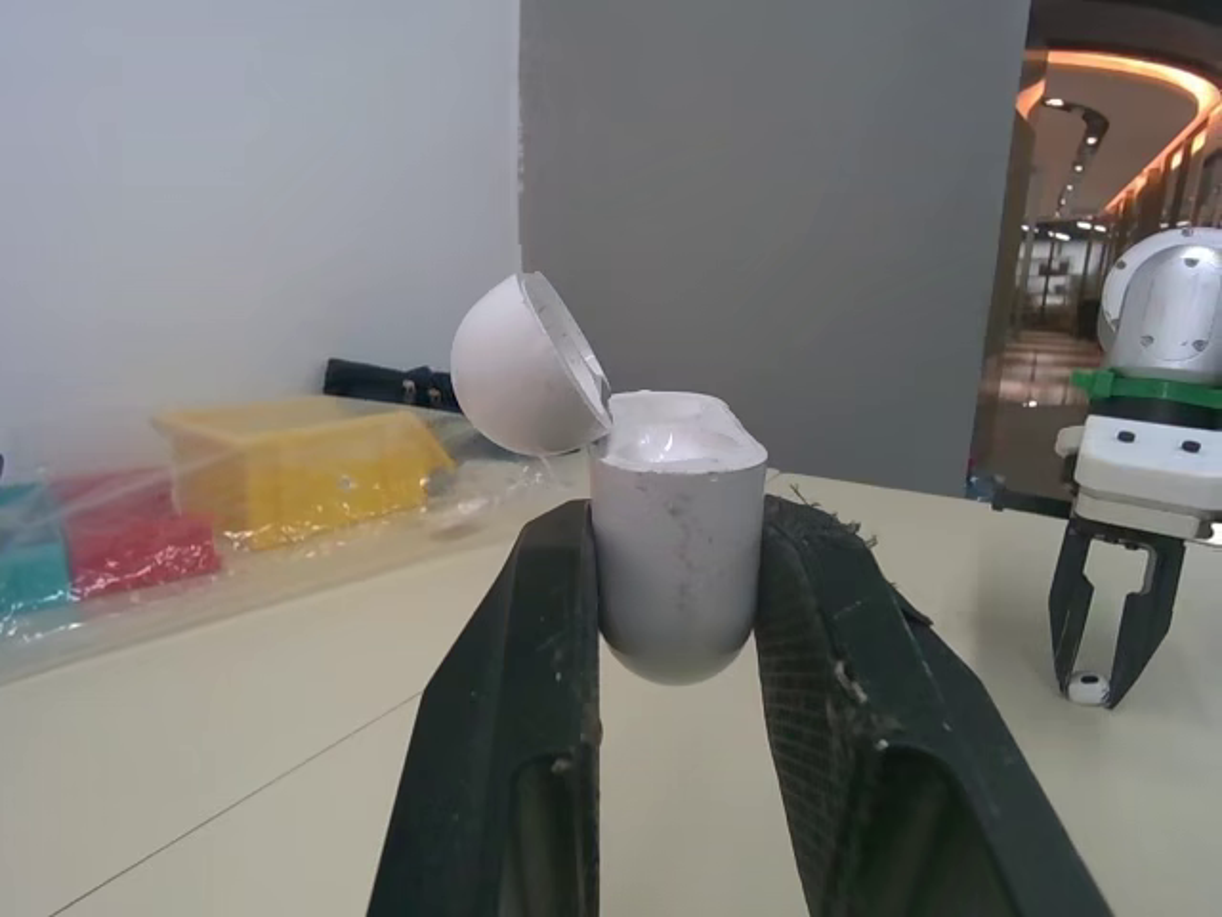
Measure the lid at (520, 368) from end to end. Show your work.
Actual span ≈ 2.1 cm
Edge pixels: (479, 300), (569, 450)
Span in the image = √((569 - 479)² + (450 - 300)²) = 175 px
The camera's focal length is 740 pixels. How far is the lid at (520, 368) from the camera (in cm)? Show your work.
Distance from the camera = focal length × actual span / span in the image = 740 × 2.1 / 175 = 8.9 cm
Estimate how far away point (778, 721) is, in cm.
7.9
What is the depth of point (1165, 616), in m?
0.285
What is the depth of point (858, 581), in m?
0.072
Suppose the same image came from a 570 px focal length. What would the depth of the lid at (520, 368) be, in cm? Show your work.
Distance from the camera = focal length × actual span / span in the image = 570 × 2.1 / 175 = 6.8 cm
